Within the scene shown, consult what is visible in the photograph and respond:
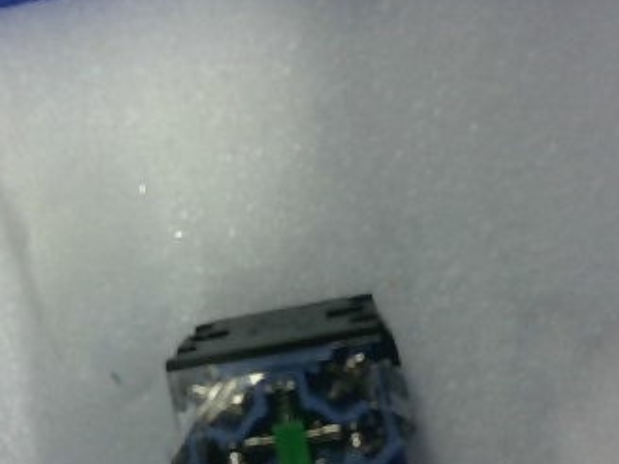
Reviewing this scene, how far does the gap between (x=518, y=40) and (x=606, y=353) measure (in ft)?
0.195

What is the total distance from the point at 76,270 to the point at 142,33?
0.045 metres

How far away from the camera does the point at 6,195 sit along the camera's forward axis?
157mm

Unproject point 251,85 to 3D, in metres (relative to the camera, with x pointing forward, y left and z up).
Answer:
(0.156, 0.010, 0.026)

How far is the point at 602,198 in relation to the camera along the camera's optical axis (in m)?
0.161

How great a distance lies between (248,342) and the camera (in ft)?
0.442

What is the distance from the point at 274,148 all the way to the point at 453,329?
4.7 centimetres

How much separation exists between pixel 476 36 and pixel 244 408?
0.253 ft

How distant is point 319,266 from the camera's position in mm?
160

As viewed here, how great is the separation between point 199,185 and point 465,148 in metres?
0.048

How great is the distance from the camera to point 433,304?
0.531 feet

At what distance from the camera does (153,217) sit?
0.158 meters

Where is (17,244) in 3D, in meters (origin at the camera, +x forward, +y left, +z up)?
(0.158, 0.053, -0.002)

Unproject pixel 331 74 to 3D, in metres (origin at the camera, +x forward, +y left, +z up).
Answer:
(0.157, -0.004, 0.028)

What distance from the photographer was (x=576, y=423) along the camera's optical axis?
0.543 ft

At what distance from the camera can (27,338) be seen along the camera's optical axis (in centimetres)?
15.9

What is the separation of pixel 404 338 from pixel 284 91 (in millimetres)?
50

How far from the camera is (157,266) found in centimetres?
15.9
